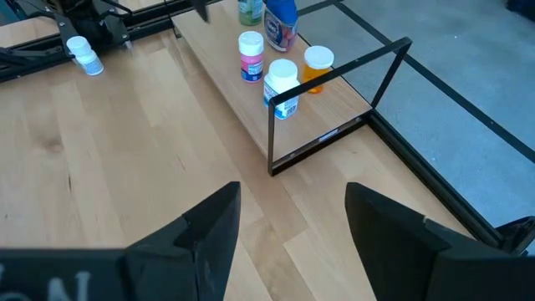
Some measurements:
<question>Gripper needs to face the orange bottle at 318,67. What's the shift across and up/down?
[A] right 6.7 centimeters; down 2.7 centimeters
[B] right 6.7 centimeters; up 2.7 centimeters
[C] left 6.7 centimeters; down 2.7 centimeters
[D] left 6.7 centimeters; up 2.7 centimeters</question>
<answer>B</answer>
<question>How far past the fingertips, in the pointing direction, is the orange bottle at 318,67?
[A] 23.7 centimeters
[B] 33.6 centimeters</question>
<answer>B</answer>
